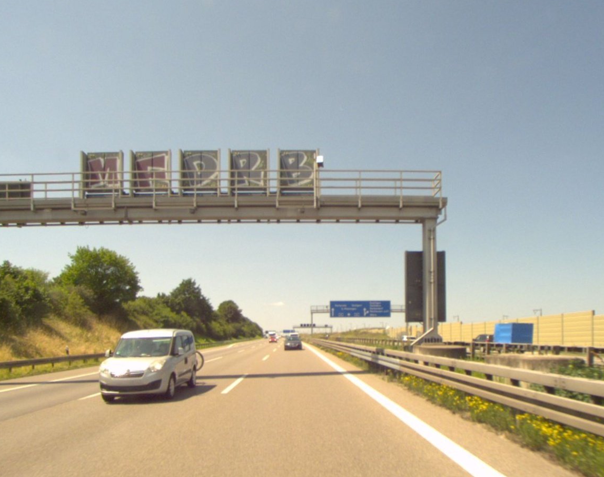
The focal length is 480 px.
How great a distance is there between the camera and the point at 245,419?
29.2 feet

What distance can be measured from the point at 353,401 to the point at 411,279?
841 centimetres

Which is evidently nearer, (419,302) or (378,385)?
(378,385)

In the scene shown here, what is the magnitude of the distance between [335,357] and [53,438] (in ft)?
79.3

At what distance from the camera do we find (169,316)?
6972 cm

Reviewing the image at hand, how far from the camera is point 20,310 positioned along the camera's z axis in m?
34.3

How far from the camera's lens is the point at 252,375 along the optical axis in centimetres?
1887

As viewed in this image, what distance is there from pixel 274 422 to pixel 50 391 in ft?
34.1

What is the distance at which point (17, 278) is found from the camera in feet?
134

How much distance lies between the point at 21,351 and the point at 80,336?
36.0 feet

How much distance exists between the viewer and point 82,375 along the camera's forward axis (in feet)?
71.2

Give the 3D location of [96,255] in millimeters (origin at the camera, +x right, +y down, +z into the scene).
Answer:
(-22900, 2086, 53389)

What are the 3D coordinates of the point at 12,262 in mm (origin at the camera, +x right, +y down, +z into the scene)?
(-25230, 2254, 41460)

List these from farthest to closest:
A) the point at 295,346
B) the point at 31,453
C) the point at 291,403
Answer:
the point at 295,346
the point at 291,403
the point at 31,453

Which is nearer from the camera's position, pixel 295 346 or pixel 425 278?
pixel 425 278

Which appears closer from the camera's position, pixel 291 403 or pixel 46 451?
pixel 46 451

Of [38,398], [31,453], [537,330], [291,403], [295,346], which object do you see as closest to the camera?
[31,453]

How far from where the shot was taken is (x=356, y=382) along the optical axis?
14.9 meters

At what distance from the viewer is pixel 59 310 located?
4330 cm

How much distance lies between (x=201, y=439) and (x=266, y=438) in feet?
3.46

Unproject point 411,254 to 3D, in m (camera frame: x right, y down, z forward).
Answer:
(4.13, 0.71, 18.66)

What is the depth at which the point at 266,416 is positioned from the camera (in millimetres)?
9309

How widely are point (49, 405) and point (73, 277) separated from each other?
1878 inches
